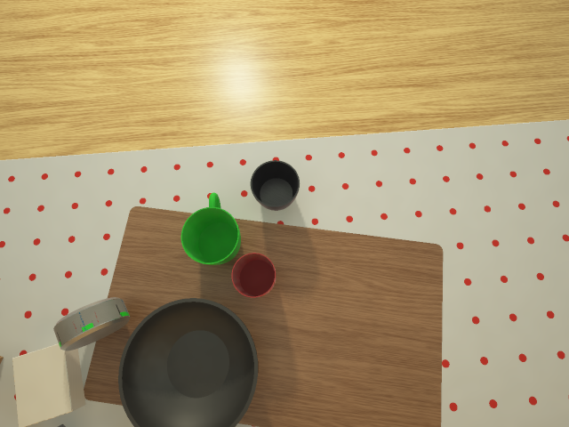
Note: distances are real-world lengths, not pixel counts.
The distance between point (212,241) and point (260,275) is 9.0 centimetres.
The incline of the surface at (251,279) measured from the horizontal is 0°.
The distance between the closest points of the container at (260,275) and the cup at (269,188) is 6.9 centimetres.
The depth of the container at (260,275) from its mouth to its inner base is 5.6 centimetres.
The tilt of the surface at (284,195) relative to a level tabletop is 0°.
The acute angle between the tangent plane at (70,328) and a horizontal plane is 7°.
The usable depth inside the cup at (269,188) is 4.8 centimetres.
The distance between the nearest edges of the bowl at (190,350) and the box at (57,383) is 7.7 centimetres.
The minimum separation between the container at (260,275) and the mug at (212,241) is 1.1 centimetres.
